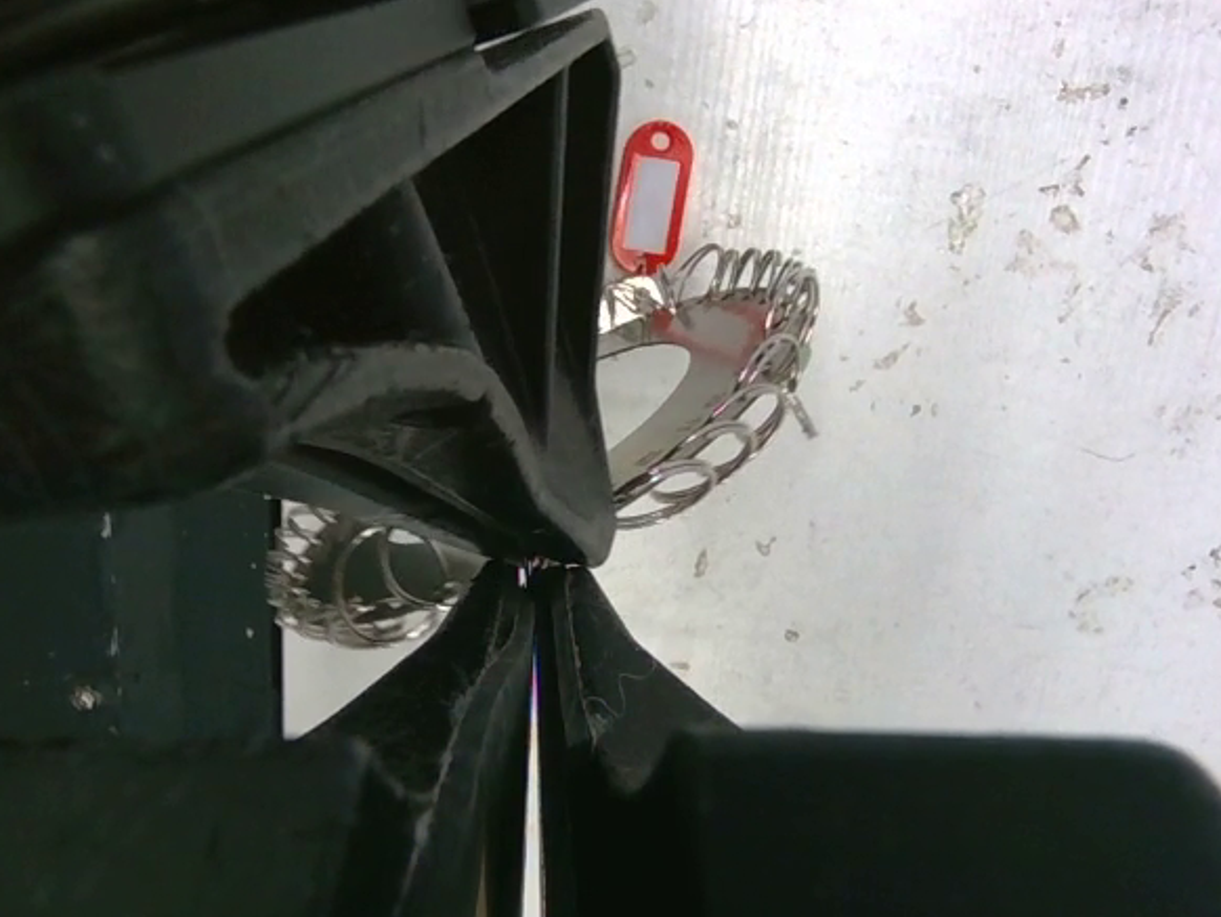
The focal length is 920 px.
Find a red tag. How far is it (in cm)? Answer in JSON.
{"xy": [659, 150], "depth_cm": 29.6}
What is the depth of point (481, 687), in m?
0.09
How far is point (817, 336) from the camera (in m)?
0.31
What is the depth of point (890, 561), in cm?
33.2
